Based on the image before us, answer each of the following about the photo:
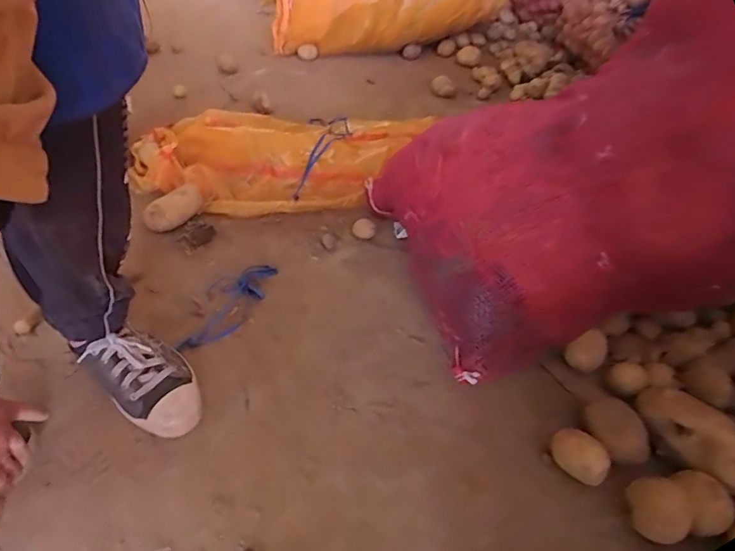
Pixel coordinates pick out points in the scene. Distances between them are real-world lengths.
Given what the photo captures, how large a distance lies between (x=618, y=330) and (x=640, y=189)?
0.221m

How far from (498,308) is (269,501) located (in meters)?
0.339

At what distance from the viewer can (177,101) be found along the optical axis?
1.193 m

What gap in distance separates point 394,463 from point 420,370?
13.6 centimetres

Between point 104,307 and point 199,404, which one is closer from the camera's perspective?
point 104,307

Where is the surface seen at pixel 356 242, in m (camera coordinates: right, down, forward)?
(-0.021, -0.057, 0.852)

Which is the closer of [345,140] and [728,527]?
[728,527]

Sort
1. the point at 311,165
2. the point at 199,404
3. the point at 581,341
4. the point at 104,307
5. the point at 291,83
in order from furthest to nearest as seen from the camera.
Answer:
the point at 291,83 → the point at 311,165 → the point at 581,341 → the point at 199,404 → the point at 104,307

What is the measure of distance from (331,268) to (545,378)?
35.2 centimetres

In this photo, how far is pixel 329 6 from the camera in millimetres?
1346

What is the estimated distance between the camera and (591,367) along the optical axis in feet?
2.212

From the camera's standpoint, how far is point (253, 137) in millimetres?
899

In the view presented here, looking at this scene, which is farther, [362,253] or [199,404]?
[362,253]

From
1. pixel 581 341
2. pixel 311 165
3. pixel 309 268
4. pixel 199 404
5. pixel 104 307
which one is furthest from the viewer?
pixel 311 165

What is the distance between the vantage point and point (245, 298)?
2.340ft

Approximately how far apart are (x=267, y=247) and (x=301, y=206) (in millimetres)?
138

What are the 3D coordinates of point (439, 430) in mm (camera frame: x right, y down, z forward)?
(86, 189, 610)

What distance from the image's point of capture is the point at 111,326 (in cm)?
53.9

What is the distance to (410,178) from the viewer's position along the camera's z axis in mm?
777

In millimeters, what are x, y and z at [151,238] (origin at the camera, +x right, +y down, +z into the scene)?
(-347, -60, 757)

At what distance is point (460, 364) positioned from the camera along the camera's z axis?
24.71 inches

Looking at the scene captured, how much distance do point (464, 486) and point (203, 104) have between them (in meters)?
1.057

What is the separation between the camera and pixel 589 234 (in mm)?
610
